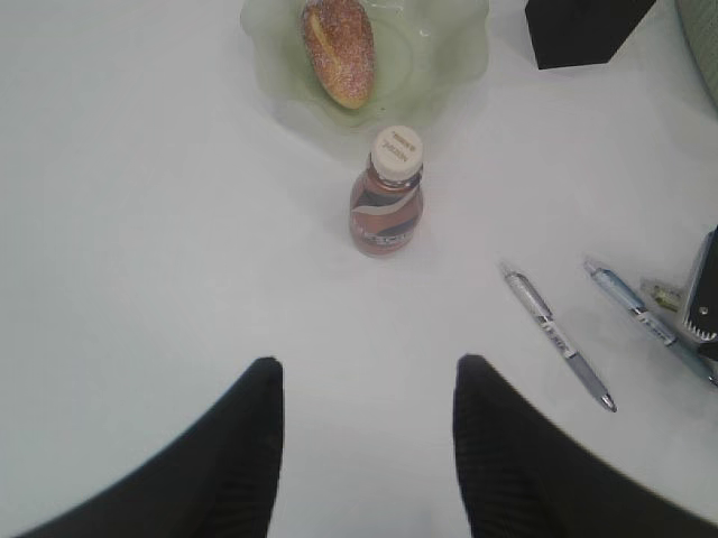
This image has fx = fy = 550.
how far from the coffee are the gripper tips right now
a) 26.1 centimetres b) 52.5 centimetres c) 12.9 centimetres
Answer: a
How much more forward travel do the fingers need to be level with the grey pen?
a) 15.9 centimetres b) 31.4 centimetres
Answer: b
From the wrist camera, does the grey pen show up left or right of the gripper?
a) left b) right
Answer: b
